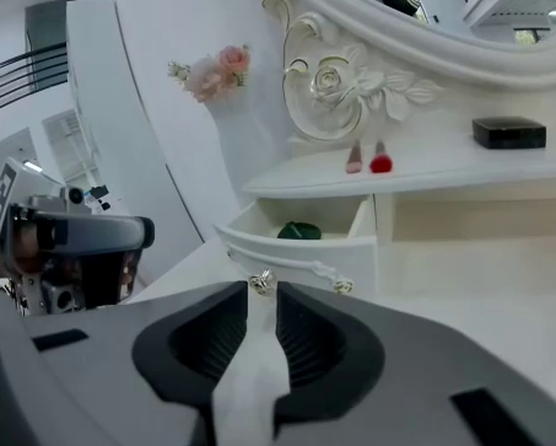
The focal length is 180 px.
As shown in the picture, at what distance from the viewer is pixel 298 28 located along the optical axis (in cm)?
17.0

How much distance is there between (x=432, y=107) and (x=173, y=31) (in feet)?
2.041

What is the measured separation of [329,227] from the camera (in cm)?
23.5

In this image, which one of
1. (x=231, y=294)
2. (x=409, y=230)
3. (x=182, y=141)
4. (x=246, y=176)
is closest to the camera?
(x=231, y=294)

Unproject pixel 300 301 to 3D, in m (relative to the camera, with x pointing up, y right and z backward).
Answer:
(-0.038, 0.011, -0.089)

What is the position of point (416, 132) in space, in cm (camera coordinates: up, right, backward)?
(10.6, 17.6, -18.5)

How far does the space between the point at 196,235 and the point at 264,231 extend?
0.772 metres

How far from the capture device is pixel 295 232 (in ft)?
0.746

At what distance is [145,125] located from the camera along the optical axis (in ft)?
2.078

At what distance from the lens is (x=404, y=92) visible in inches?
6.56

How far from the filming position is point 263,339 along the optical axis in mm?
169

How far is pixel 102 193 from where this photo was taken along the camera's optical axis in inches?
60.48

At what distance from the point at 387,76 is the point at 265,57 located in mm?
212

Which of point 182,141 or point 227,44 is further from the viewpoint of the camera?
point 182,141

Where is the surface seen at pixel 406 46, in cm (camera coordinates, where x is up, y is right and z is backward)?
(18.5, 14.8, -12.4)

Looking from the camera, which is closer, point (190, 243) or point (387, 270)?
point (387, 270)

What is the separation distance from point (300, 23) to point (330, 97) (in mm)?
117

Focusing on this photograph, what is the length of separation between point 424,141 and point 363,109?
8.7 centimetres

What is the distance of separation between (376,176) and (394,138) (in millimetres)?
118

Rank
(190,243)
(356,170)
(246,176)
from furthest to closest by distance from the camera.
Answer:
(190,243) → (246,176) → (356,170)

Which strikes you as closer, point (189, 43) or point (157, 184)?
point (189, 43)

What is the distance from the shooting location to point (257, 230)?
0.815ft

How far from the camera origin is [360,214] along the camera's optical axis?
0.144 meters
